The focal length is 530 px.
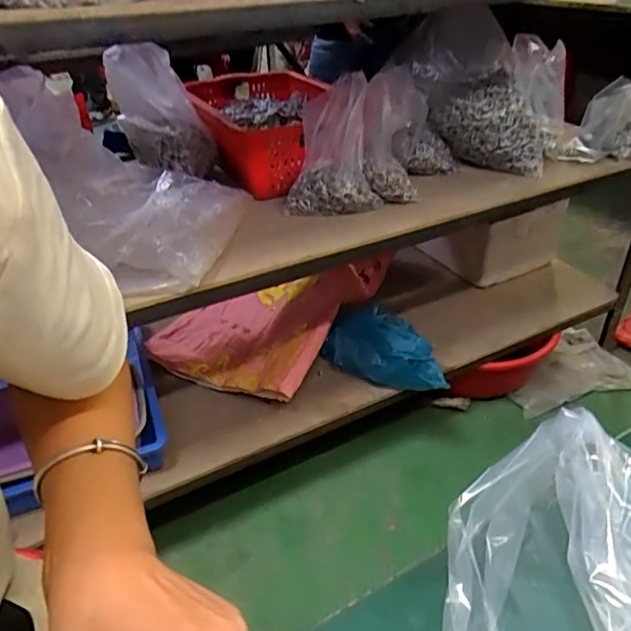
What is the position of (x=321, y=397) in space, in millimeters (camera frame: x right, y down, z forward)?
(12, 173, 1120)

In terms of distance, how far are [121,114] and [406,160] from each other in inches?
23.30

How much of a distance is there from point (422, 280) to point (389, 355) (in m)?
0.505

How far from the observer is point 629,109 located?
1056 mm

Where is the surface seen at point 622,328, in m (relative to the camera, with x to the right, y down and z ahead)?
(0.849, 0.035, 1.478)

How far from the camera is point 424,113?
1005mm

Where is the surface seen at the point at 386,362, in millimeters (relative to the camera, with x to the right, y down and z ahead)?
(146, 97, 1095)

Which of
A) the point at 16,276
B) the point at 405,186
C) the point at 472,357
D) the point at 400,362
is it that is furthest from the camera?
the point at 472,357

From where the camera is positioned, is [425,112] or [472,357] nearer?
[425,112]

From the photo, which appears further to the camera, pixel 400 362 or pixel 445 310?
pixel 445 310

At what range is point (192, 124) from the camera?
1.085 meters

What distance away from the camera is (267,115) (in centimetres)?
113.3

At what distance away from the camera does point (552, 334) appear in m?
1.267

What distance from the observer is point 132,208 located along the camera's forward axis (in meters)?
0.972

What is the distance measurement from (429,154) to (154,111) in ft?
1.817

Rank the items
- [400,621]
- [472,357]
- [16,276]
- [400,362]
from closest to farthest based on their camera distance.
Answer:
[16,276]
[400,621]
[400,362]
[472,357]

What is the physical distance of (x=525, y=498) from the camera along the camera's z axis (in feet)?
0.894

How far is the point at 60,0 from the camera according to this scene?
0.598 meters

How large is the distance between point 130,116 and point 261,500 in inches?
34.78

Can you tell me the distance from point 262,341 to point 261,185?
36.2cm

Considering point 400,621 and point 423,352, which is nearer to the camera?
point 400,621

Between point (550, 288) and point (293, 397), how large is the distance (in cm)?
73.0

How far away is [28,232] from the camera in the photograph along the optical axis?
0.686 feet
